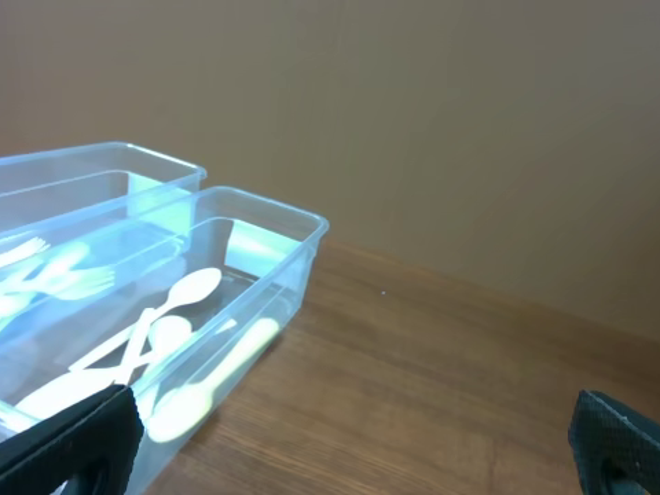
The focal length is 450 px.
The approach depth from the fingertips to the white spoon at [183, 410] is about 13 centimetres.
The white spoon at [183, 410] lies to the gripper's left.
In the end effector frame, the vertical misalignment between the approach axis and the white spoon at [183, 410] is 13 centimetres down.
